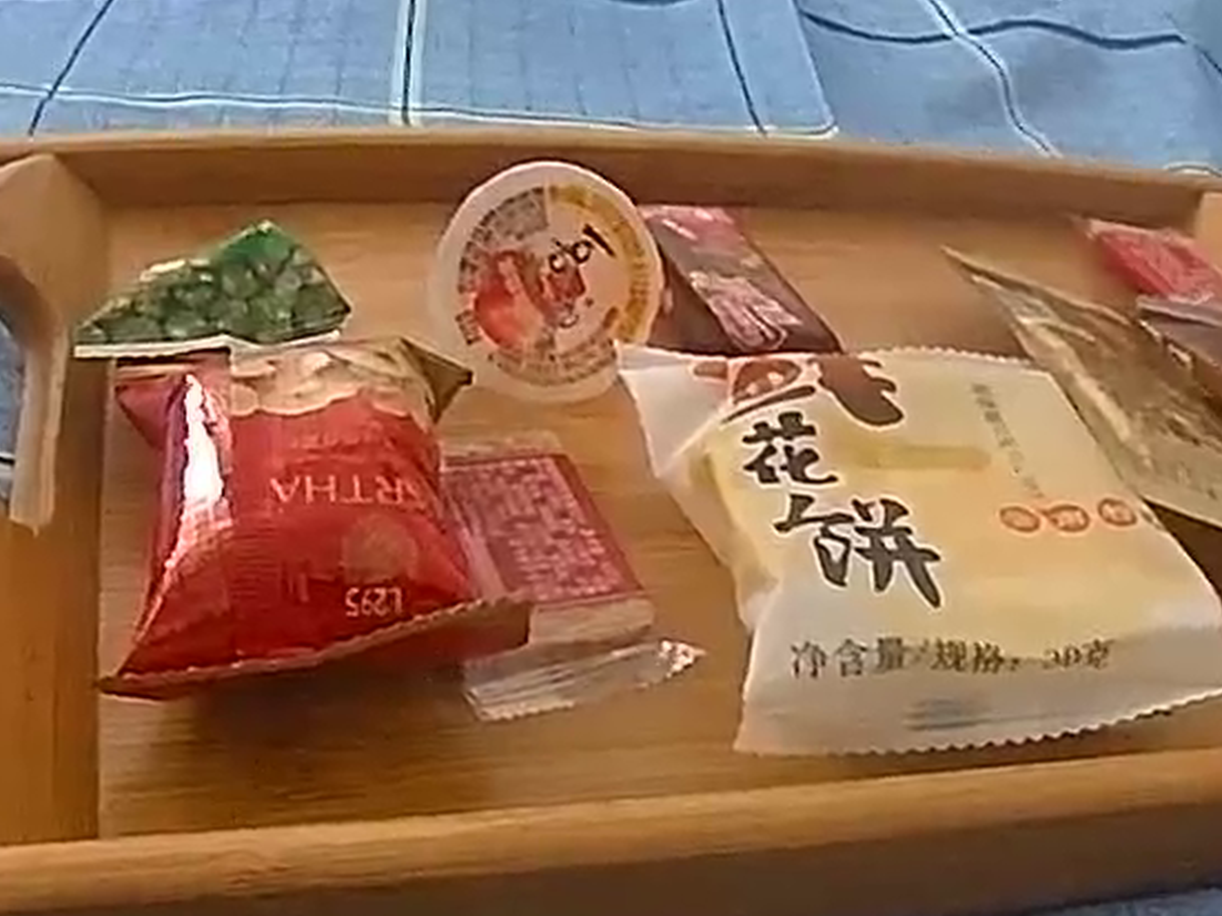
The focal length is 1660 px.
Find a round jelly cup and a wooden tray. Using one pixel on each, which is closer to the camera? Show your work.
Round jelly cup: pixel (551, 278), depth ≈ 32.5 cm
Wooden tray: pixel (750, 855), depth ≈ 22.2 cm
Comparison: 22.2 < 32.5
Closer to the camera: wooden tray
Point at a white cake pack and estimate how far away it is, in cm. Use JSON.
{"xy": [950, 566], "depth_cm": 26.3}
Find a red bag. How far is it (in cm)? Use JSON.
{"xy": [307, 522], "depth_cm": 24.1}
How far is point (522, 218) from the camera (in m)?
0.325
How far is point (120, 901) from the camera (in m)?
0.199
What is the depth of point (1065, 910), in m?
0.246
